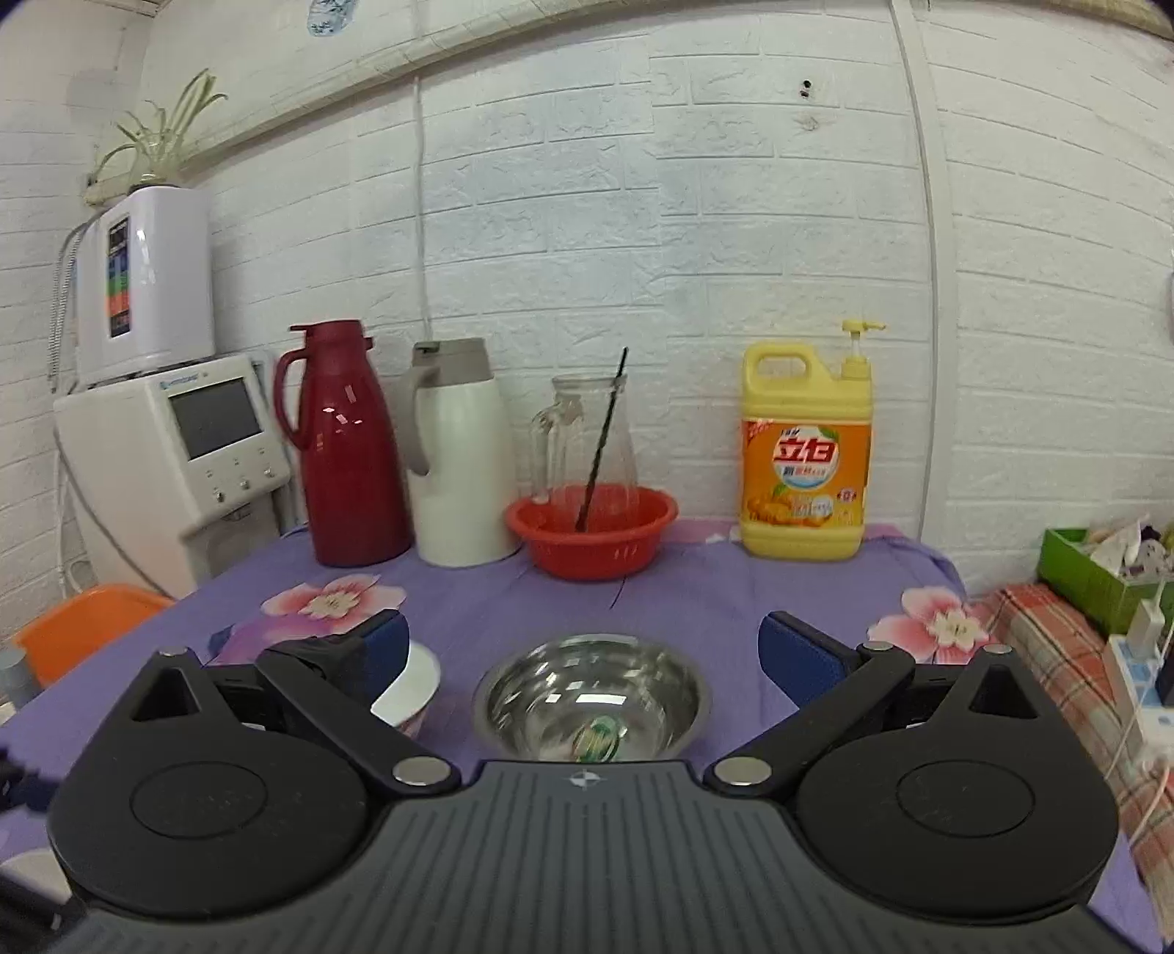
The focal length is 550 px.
Which way, right or left, should the view swing so the shot moves off the white jug and onto the yellow detergent bottle at (805, 425)? -> Right
For someone standing behind the camera and facing the same way, is the white jug to their left or right of the yellow detergent bottle at (805, 425)? -> Left
